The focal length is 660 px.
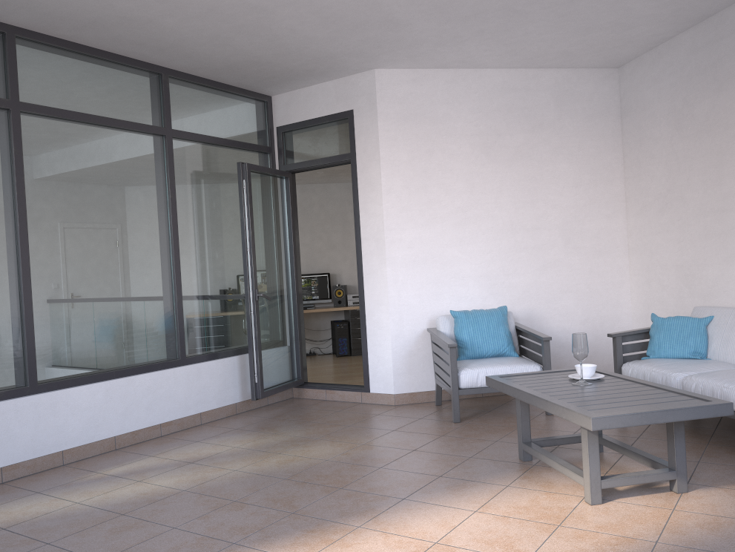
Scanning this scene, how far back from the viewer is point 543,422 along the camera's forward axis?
4.78 m

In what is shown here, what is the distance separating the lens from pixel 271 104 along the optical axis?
20.7ft

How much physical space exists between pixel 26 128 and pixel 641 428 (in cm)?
457

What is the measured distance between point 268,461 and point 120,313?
1.64 meters

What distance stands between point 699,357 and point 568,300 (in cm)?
148

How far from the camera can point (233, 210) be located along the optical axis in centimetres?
586

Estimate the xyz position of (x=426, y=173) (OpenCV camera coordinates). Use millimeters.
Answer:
(516, -888, 5733)

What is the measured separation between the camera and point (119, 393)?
4.74 m

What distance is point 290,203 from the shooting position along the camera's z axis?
6.17 meters

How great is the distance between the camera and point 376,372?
18.9 feet

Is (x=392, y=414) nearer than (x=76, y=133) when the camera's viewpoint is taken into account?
No

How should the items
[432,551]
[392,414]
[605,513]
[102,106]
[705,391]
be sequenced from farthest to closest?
[392,414]
[102,106]
[705,391]
[605,513]
[432,551]

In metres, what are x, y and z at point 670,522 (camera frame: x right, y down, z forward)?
(1.32, 1.07, 2.87)

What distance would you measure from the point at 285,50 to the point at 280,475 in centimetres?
313

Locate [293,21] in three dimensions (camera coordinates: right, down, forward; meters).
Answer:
(-0.51, -1.73, 4.49)

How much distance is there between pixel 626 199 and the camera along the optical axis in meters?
6.07

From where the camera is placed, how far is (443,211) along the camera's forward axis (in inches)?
227

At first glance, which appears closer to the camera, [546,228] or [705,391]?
[705,391]

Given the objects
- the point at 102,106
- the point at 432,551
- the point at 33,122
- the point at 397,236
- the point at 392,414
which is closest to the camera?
the point at 432,551

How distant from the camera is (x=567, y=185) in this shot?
19.6ft

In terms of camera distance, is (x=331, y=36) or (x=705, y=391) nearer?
(x=705, y=391)

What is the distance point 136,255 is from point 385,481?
8.65ft

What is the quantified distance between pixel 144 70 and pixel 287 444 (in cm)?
307
